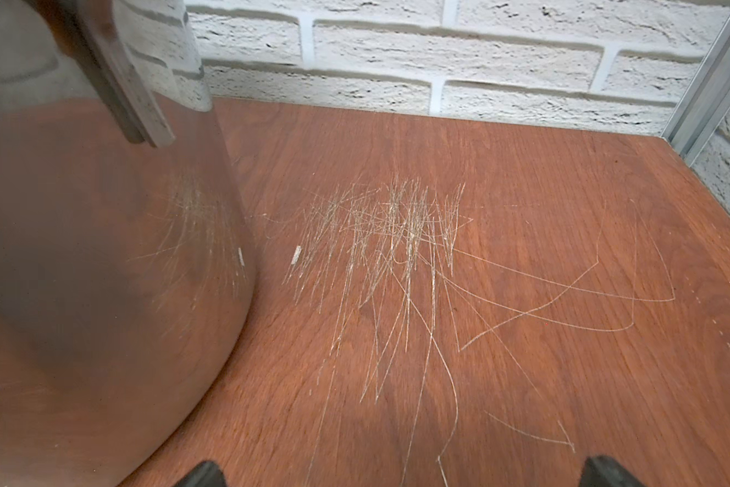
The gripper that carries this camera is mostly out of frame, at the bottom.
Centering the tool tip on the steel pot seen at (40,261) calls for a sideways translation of 3.9 in left.
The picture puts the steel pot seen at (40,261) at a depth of 3.8 in.
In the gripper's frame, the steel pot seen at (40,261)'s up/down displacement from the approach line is 1.9 in up.
